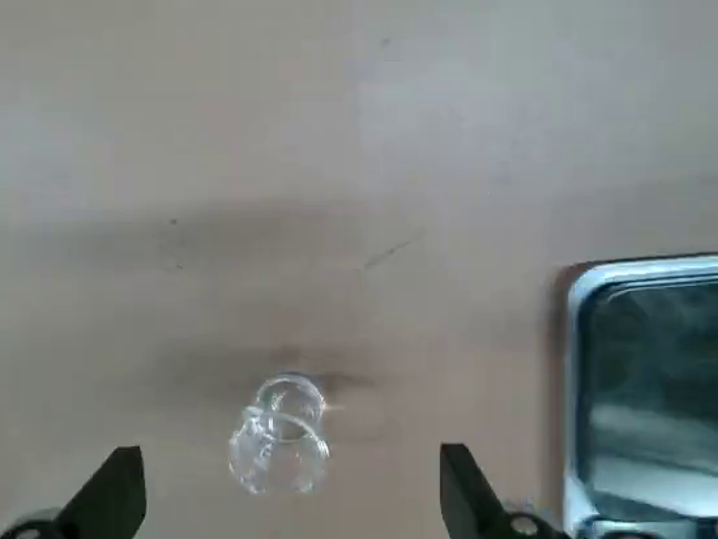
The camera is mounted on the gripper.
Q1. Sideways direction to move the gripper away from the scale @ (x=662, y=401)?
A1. left

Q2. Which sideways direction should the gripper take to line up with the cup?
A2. left

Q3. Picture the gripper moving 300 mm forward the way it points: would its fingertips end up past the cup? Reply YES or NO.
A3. YES

